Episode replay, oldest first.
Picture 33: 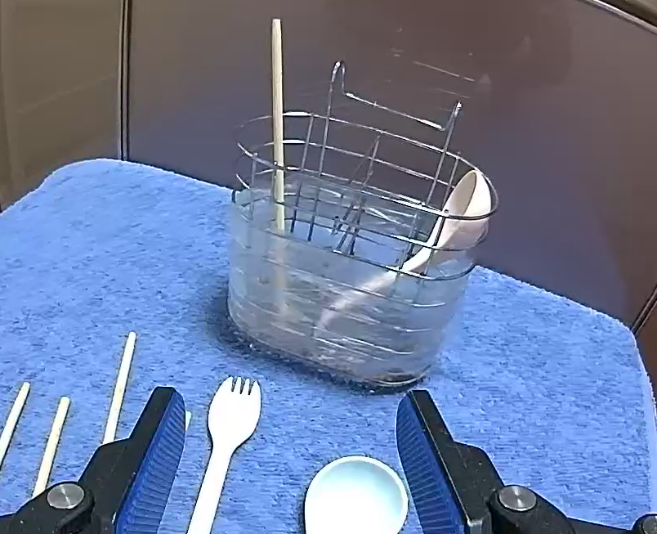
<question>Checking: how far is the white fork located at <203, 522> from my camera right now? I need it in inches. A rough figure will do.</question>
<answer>8</answer>
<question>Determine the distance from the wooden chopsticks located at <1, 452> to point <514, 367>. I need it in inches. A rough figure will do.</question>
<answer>13</answer>
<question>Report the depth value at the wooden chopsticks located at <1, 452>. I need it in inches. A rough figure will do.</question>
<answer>8</answer>
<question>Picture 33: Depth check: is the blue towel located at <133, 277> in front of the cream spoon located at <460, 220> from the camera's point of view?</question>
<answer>no</answer>
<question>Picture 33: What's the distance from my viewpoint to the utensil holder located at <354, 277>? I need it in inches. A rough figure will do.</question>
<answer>11</answer>
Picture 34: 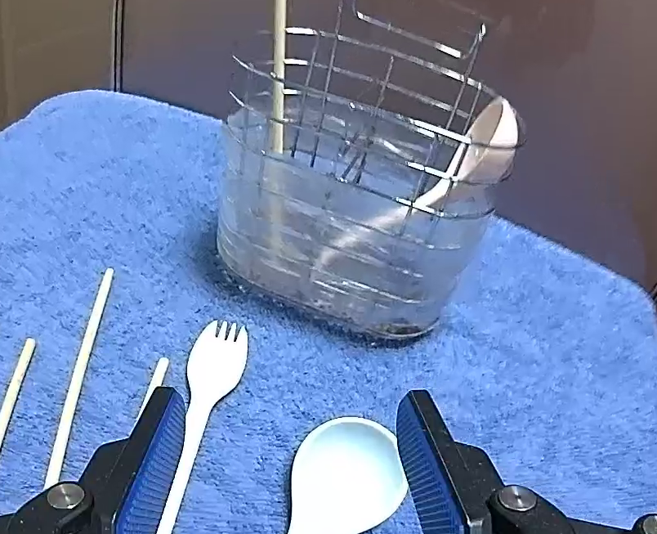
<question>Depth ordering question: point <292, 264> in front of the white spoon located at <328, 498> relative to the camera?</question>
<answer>no</answer>
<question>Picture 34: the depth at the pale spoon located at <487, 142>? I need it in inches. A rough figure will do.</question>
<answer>8</answer>
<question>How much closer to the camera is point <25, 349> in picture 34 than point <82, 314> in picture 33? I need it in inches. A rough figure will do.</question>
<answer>4</answer>
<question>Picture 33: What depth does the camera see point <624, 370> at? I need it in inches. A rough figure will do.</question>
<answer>14</answer>
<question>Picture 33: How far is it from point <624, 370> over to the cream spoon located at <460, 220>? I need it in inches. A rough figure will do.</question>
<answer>10</answer>
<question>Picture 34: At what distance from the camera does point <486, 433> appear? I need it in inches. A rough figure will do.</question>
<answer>10</answer>
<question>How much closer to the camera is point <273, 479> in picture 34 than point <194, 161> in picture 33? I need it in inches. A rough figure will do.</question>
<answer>11</answer>
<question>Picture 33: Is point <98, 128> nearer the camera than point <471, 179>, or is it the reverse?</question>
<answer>point <471, 179></answer>
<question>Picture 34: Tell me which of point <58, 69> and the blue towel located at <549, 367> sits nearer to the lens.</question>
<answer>blue towel located at <549, 367></answer>
